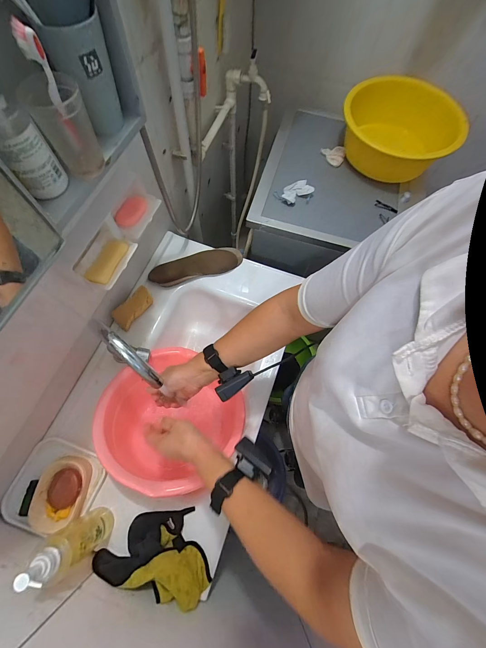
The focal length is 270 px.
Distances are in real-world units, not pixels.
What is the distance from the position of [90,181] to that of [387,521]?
1.741 ft

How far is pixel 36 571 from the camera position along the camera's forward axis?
0.374 metres

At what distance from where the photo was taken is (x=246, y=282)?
808 millimetres

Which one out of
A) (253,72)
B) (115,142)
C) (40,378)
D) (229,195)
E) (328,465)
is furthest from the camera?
(229,195)

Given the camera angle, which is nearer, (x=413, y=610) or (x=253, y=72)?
(x=413, y=610)

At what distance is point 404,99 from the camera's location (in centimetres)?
80.6

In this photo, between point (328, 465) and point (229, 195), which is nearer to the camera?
point (328, 465)

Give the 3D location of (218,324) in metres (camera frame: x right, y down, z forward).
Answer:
(-0.081, 0.002, 0.870)

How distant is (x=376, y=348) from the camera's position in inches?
10.09

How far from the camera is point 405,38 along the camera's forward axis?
769mm

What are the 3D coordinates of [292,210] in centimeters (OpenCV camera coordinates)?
(15.0, -34.1, 80.1)

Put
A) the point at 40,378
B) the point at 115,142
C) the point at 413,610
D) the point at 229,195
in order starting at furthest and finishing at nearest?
the point at 229,195 > the point at 40,378 > the point at 115,142 > the point at 413,610

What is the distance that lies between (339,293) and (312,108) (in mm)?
963

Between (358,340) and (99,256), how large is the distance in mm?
508

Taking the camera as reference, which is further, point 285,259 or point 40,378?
point 285,259

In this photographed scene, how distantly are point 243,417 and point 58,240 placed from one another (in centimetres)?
50.4

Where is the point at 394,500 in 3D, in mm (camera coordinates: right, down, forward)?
(125, 145, 219)

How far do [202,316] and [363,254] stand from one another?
604 mm

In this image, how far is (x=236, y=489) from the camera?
1.296ft

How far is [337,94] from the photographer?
94.2 centimetres

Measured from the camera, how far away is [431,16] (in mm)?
751

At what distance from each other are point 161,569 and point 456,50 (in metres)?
1.540

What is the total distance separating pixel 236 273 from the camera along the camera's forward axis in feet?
2.638
